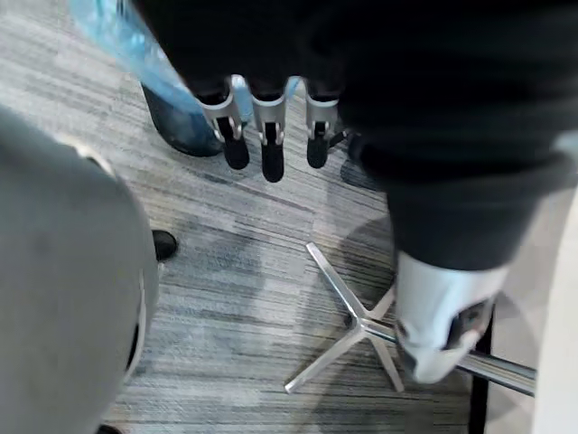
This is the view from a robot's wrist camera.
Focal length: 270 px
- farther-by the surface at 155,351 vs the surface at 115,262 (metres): 0.351
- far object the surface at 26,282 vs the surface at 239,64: surface at 26,282
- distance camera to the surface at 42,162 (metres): 0.106
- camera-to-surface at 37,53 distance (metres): 0.456
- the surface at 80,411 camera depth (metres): 0.117
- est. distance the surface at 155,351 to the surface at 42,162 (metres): 0.479
